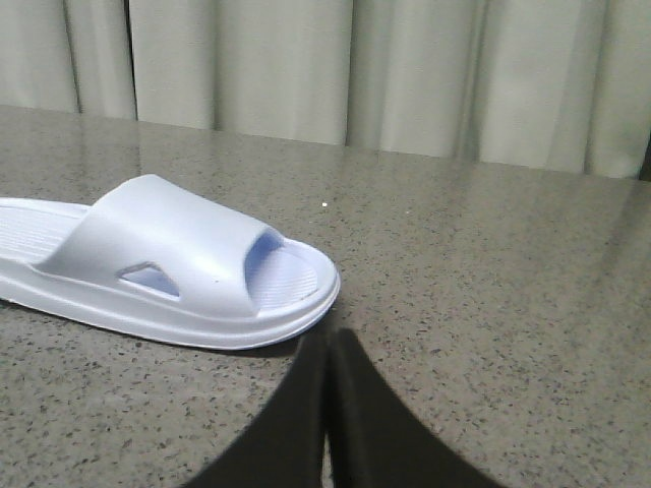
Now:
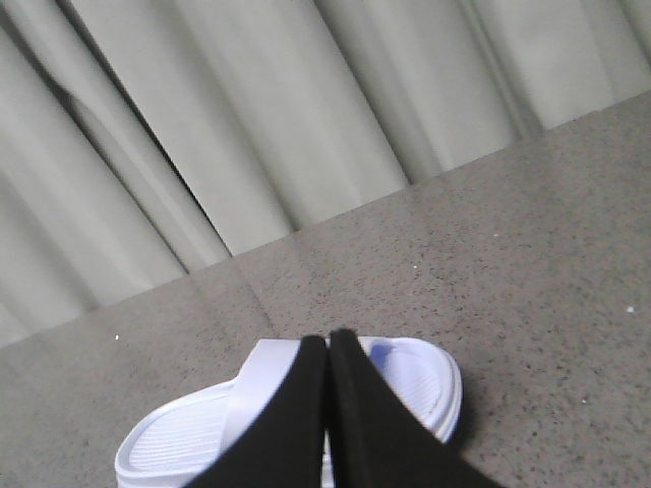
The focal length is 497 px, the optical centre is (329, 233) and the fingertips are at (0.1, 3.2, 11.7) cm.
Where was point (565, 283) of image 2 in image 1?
[452, 268]
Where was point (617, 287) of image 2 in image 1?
[495, 287]
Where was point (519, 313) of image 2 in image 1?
[404, 273]
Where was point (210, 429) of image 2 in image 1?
[48, 239]
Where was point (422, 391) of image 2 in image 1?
[295, 287]
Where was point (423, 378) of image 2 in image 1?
[301, 277]
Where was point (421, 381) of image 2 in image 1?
[298, 280]
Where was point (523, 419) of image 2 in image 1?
[375, 346]
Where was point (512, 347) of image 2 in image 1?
[387, 293]
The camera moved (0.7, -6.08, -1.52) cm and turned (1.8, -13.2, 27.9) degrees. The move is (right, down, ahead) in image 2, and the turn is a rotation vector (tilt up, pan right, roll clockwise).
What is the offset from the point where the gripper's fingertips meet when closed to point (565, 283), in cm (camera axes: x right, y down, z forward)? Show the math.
Match in image 1: (452, 268)
Lens distortion: small
Without the rotation = (452, 268) rotated by (-1.8, 13.2, -27.9) degrees = (585, 191)
Disparity in y = 191 - 283 = -92 px
Pixels from centre = 191 - 233 = -42 px
Depth = (focal length * move down - pixels from centre * move ahead) / disparity = (497 * (-6.08) - (-42) * (-1.52)) / (-92) = (-3021.76 - 63.84) / (-92) = -3085.6 / (-92) = 33.5 cm
Right of the camera ≈ 15.7 cm
Down from the camera ≈ 3.3 cm
From the fingertips = (right, down, depth) - fingertips = (15.7, 3.3, 33.5) - (0.1, 3.2, 11.7) = (15.6, 0.1, 21.8) cm
Would closing now pinch that exact spot? no
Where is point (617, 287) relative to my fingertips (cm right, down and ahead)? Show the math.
Match in image 1: (495, 287)
Lens distortion: small
Without the rotation = (495, 287) rotated by (-1.8, 13.2, -27.9) degrees = (642, 186)
Disparity in y = 186 - 287 = -101 px
Pixels from centre = 186 - 233 = -47 px
Depth = (focal length * move down - pixels from centre * move ahead) / disparity = (497 * (-6.08) - (-47) * (-1.52)) / (-101) = (-3021.76 - 71.44) / (-101) = -3093.2 / (-101) = 30.6 cm
Right of the camera = (x - centre x) * depth / focal length = (617 - 329) * 30.6 / 497 = 17.7 cm
Down from the camera = (y - centre y) * depth / focal length = (287 - 233) * 30.6 / 497 = 3.3 cm
From the fingertips = (right, down, depth) - fingertips = (17.7, 3.3, 30.6) - (0.1, 3.2, 11.7) = (17.6, 0.1, 18.9) cm
Would closing now pinch that exact spot? no
